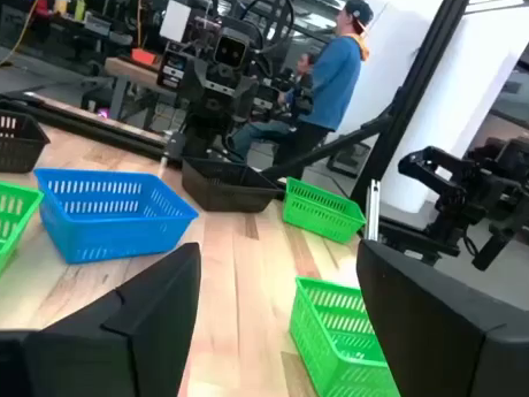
Query: What is the current distance between the fingertips and the blue basket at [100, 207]?
Result: 402mm
